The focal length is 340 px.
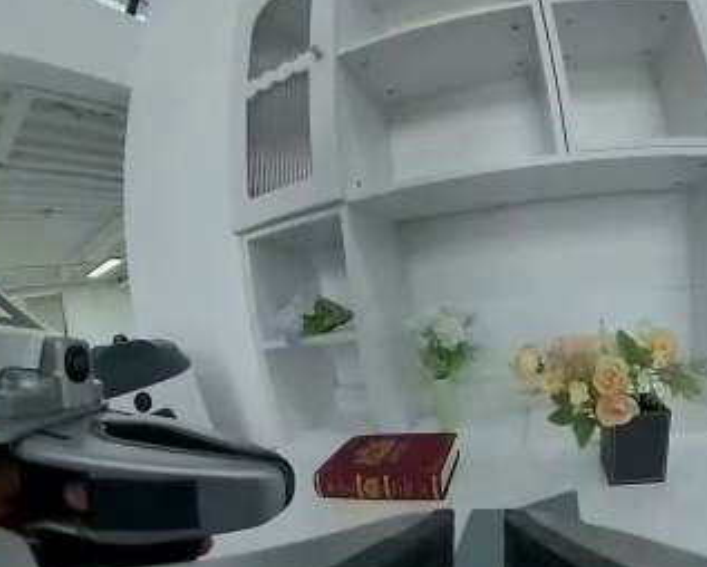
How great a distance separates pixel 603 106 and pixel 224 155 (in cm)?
117.1

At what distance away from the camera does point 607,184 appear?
21.53 inches

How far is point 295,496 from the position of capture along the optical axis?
544 millimetres

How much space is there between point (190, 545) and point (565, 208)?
0.819 meters

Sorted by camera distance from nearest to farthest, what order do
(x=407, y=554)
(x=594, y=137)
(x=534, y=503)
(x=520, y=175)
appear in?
(x=407, y=554) → (x=534, y=503) → (x=520, y=175) → (x=594, y=137)

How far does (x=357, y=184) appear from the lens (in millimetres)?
716

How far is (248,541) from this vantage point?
44.1 centimetres

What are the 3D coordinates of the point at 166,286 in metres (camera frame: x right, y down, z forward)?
(-0.793, -0.005, 1.467)

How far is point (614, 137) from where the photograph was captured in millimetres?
599

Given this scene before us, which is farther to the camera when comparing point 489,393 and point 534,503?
point 489,393

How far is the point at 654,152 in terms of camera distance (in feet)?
1.254

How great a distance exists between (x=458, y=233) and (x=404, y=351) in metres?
0.316

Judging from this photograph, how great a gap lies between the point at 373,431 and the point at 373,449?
191mm

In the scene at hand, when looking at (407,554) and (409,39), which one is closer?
(407,554)

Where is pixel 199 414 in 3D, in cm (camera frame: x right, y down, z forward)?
(-51.2, 39.0, 106.4)

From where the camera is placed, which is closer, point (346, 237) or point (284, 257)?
point (346, 237)

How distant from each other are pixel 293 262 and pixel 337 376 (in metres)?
0.343

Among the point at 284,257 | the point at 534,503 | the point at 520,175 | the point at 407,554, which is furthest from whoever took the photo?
the point at 284,257

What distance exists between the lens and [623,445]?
0.318 meters

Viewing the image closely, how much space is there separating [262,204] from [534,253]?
0.611 m

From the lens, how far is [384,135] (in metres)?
0.851

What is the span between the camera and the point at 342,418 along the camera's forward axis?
90.2 cm

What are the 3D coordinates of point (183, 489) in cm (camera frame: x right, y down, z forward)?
(-6.6, 6.9, 11.0)
